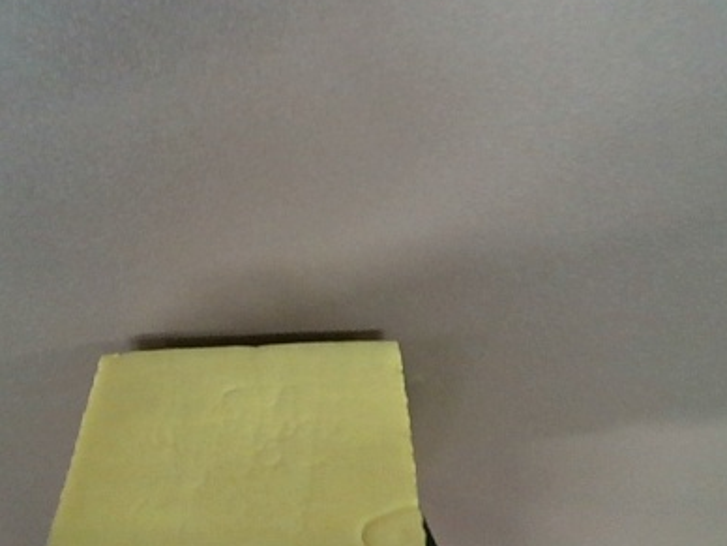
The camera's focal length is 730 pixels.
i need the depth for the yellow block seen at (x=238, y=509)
It's about 12.0 cm away.
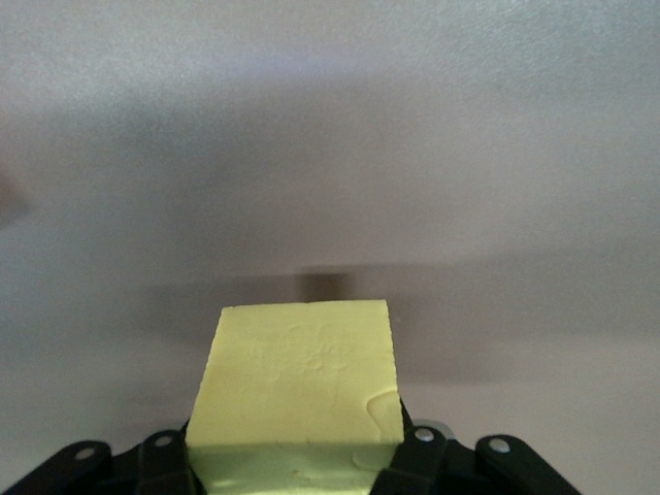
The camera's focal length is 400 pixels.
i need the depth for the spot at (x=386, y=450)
It's about 10.6 cm away.
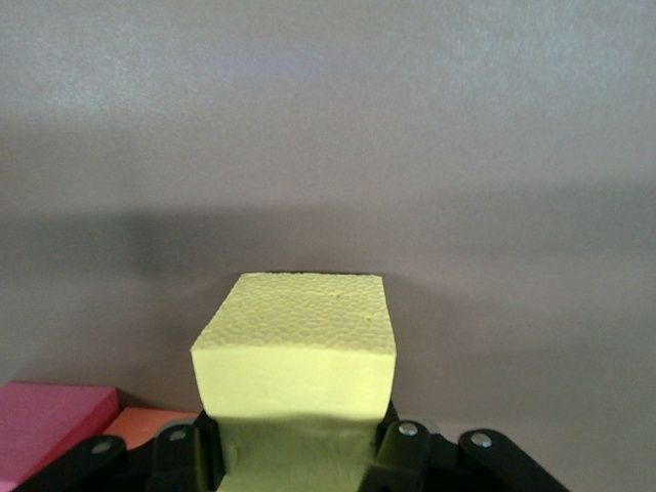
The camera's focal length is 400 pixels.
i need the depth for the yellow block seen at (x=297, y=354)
It's about 10.8 cm away.
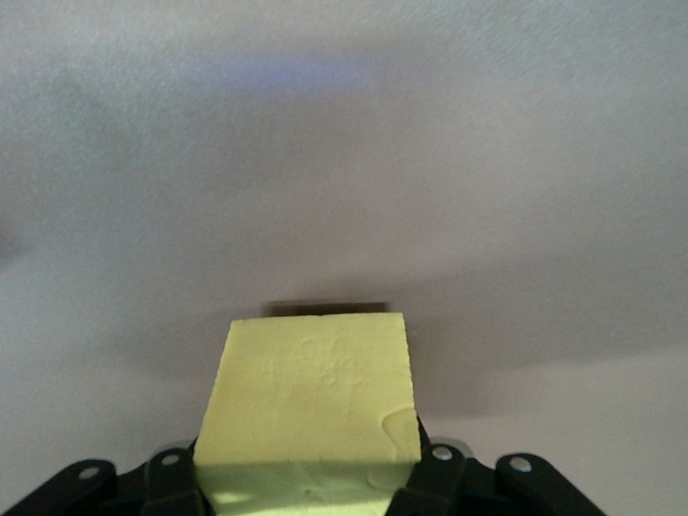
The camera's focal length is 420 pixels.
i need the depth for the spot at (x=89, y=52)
It's about 12.6 cm away.
